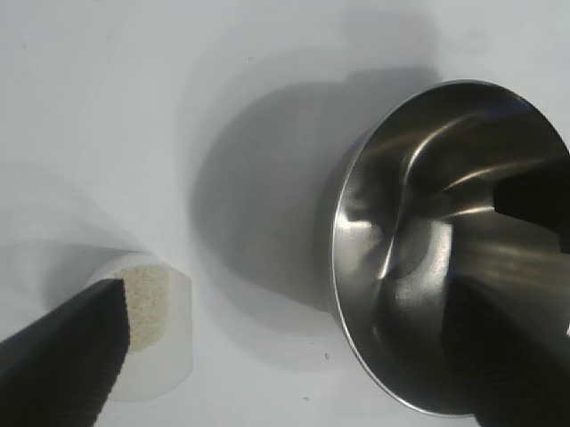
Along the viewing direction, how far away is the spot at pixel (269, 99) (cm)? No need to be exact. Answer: 35 centimeters
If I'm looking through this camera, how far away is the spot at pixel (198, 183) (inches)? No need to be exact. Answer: 13 inches
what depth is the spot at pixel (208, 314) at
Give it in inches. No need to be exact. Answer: 13 inches
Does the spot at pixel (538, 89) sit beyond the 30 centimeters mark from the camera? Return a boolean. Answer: true
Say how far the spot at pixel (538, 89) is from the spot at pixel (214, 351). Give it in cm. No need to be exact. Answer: 39 centimeters
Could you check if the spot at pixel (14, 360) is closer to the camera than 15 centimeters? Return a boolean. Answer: true
